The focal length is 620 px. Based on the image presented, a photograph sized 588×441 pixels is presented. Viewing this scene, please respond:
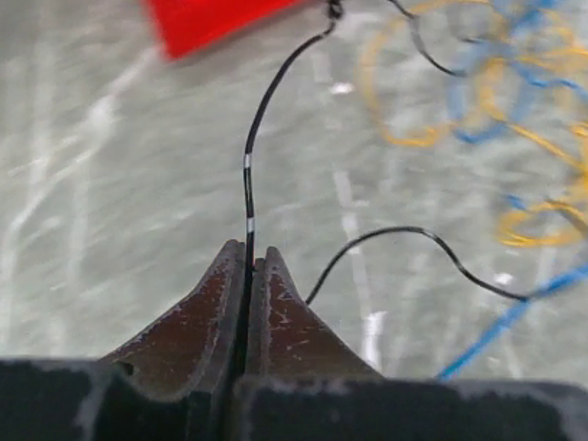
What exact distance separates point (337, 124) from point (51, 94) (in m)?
0.14

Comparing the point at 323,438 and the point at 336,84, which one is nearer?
the point at 323,438

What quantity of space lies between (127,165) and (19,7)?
0.09m

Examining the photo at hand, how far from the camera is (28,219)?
11.33 inches

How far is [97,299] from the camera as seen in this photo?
0.30 m

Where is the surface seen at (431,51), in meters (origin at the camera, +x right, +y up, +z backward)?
(0.075, 0.092, -0.334)

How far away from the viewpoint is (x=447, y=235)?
13.61 inches

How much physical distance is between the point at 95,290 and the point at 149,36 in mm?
125

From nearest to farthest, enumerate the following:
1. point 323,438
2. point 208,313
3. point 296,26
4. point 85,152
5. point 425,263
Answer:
point 323,438 → point 208,313 → point 85,152 → point 296,26 → point 425,263

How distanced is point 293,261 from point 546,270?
153 mm

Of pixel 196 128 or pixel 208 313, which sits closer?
pixel 208 313

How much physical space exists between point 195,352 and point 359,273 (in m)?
0.26

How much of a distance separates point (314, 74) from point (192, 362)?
0.843 feet

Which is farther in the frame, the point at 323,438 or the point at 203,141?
the point at 203,141

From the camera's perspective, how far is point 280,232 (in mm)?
321

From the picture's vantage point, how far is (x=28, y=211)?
287 mm

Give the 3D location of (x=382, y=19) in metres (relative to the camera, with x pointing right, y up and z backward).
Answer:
(0.047, 0.107, -0.326)

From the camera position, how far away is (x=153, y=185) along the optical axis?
0.989 ft

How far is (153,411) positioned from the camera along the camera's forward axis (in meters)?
0.04

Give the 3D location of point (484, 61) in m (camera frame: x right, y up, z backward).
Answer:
(0.106, 0.089, -0.343)

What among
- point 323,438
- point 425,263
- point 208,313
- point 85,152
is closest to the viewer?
point 323,438

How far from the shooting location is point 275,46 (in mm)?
312

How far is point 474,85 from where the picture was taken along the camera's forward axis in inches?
13.50
